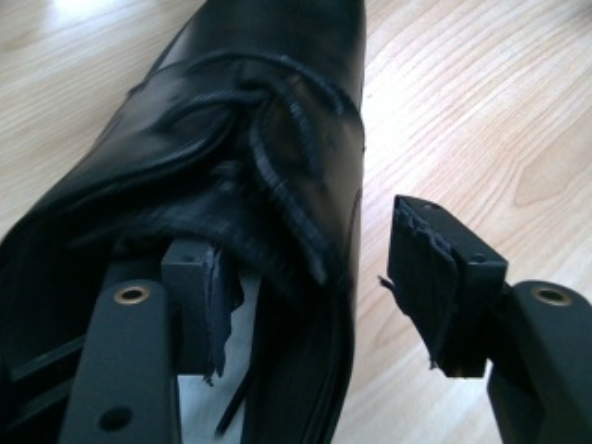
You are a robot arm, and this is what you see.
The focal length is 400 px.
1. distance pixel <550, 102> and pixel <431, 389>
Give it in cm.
18.5
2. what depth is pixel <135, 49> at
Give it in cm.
20.5
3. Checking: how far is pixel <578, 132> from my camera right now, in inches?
9.6
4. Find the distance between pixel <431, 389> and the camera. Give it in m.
0.178
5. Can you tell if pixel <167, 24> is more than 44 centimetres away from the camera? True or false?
False
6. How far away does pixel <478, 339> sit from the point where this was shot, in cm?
8.0
